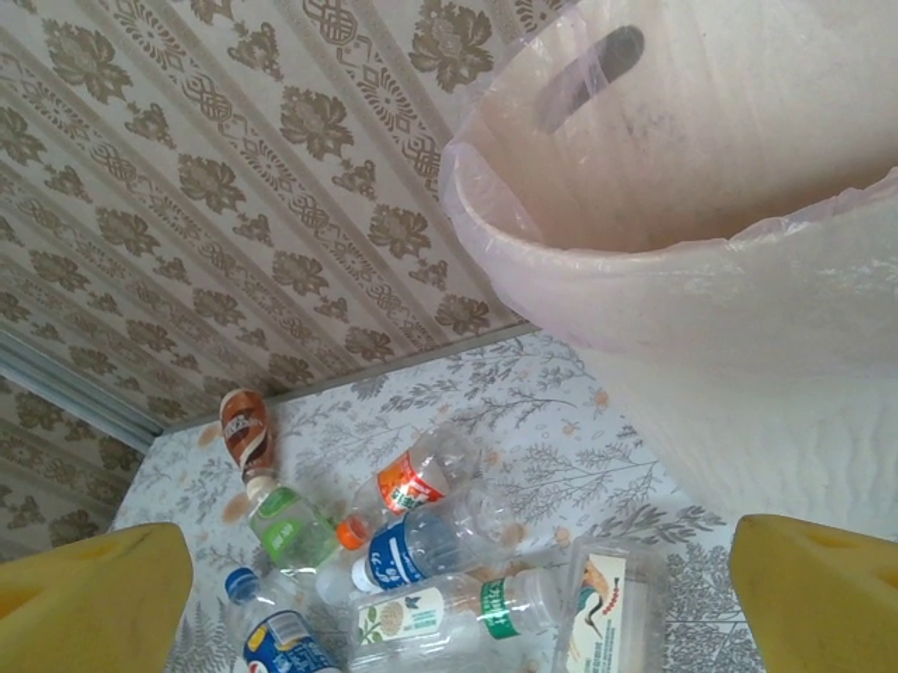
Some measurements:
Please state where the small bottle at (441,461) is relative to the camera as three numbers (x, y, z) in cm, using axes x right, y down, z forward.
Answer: (-1.1, 11.5, 50.0)
